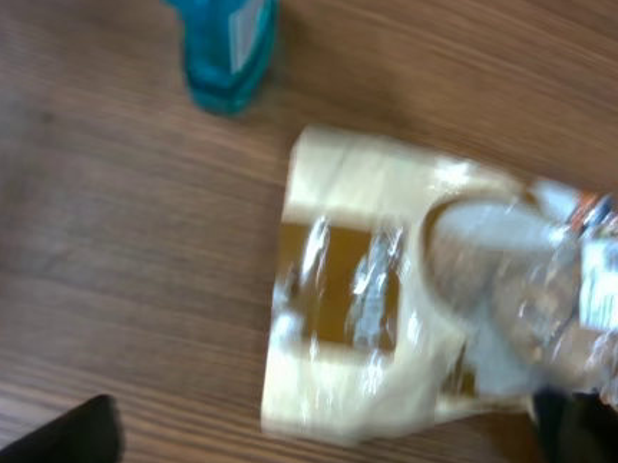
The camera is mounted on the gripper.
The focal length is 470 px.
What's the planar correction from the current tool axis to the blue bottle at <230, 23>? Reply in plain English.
Move 0.039 metres left and 0.074 metres up.

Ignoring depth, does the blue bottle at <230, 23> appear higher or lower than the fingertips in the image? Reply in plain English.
The blue bottle at <230, 23> is higher in the image.

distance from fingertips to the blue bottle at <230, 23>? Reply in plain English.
Estimated at 0.140 metres.

